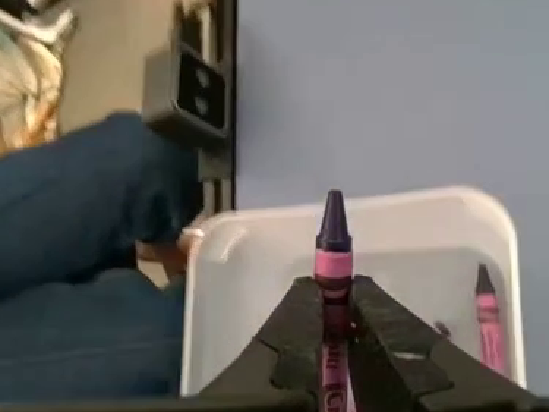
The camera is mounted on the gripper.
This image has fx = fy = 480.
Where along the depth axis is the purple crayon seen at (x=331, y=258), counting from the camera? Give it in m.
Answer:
Somewhere near 0.101 metres.
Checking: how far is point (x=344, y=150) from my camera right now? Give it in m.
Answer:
Roughly 0.261 metres from the viewpoint.
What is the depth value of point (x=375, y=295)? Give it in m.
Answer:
The depth is 0.091 metres.
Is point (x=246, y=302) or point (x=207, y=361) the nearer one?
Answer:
Pretty sure it's point (x=207, y=361).
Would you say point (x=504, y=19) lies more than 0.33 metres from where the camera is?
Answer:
Nope.
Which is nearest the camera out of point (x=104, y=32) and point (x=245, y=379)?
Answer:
That's point (x=245, y=379).
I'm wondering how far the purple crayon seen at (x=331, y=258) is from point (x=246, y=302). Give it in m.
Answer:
Roughly 0.155 metres in a straight line.
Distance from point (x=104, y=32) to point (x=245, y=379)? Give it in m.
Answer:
The distance is about 2.872 metres.
